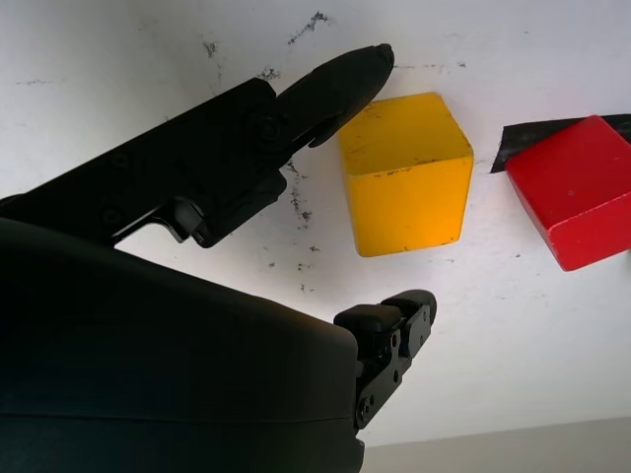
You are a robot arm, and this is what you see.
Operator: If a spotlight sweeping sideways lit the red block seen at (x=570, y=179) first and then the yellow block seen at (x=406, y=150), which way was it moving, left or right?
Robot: Left
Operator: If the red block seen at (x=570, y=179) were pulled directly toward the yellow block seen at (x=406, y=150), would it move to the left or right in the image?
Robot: Left
